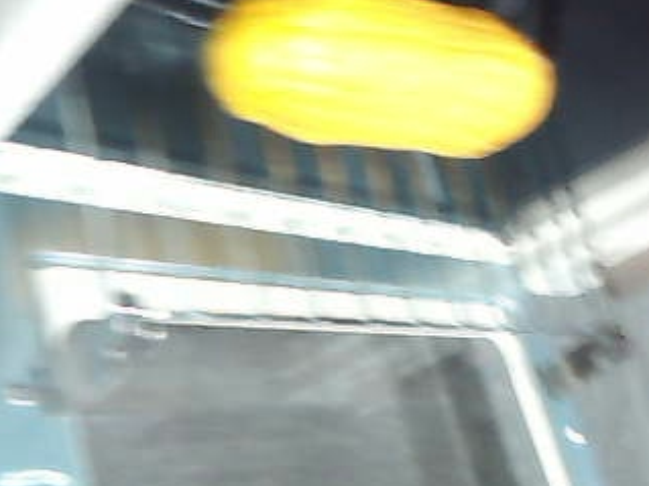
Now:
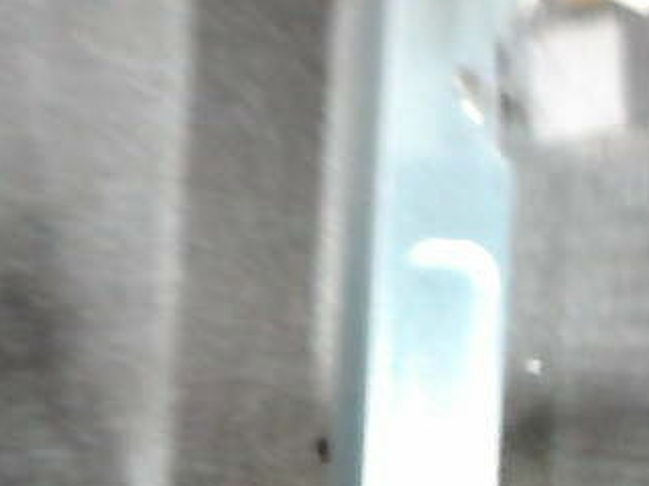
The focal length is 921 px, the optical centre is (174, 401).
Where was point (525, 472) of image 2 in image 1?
out of view
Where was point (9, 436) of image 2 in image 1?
out of view
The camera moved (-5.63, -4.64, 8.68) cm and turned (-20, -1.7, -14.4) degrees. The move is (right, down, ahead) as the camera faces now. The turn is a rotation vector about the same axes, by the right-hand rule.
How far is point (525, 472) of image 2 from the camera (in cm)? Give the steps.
In image 1: out of view, so can't triangulate
Depth by eye: about 21.8 cm
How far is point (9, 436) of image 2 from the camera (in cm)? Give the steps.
In image 1: out of view, so can't triangulate
Depth by eye: about 13.7 cm
